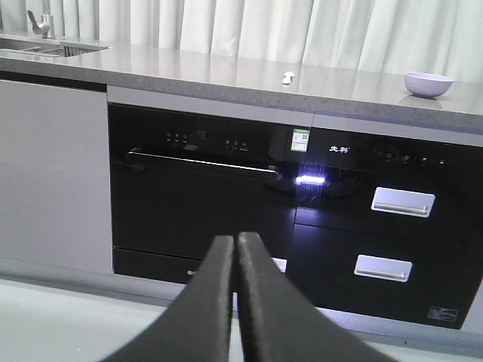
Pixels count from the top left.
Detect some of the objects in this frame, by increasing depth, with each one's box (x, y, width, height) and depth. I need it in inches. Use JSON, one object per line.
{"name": "small white object", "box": [405, 72, 49, 25], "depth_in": 41.7}
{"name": "small white object", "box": [371, 187, 64, 31], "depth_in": 42.8}
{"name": "small white object", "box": [354, 254, 59, 29], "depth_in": 46.4}
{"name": "metal sink", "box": [0, 35, 108, 22], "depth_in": 57.3}
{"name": "metal faucet", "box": [27, 0, 27, 38], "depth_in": 58.4}

